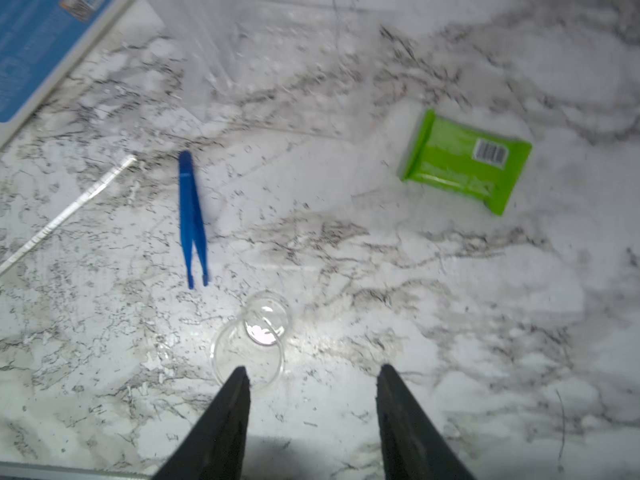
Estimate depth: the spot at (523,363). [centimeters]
23.0
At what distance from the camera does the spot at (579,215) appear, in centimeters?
22.1
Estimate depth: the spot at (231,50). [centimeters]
21.3
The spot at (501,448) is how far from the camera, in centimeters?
23.5
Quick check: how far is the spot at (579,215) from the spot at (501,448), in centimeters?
18.7
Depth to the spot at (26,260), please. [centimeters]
22.8
